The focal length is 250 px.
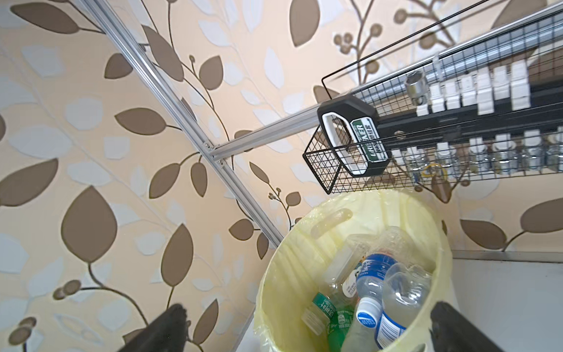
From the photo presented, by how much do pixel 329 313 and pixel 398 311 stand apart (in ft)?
0.548

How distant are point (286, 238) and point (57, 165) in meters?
0.507

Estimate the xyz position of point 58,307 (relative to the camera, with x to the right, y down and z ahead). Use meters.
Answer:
(-0.448, 0.249, 0.546)

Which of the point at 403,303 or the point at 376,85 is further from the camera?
the point at 376,85

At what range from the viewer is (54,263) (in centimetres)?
54.9

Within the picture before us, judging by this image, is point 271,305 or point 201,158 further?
point 201,158

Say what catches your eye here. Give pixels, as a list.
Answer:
- black wire basket (360, 183)

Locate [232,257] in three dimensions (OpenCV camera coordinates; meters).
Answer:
(-0.157, 0.251, 0.829)

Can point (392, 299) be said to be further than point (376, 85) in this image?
No

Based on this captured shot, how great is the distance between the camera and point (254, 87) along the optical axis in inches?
22.06

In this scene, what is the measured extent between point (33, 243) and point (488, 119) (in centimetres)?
77.0

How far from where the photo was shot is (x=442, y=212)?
504mm

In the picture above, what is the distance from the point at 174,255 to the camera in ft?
2.328

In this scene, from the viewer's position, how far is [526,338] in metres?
0.359

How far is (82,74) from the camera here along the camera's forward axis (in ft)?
2.024

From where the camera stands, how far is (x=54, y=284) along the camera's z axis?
1.788ft

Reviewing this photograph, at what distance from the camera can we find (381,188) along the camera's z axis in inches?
14.89

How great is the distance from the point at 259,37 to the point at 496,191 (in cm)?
52.7
